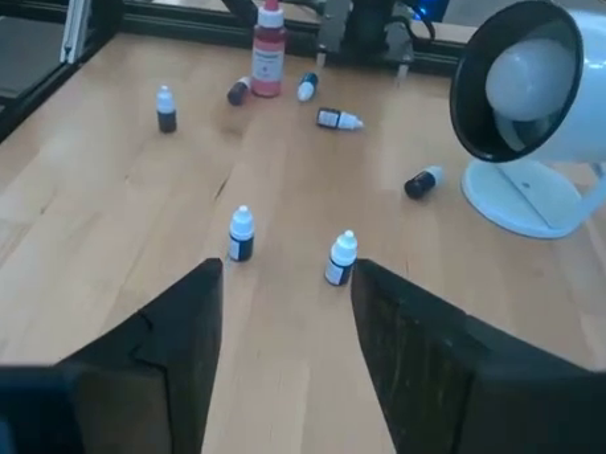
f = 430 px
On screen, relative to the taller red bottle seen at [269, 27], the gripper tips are lower.
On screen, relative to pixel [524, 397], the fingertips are higher.
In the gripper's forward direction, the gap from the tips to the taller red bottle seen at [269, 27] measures 0.40 meters.
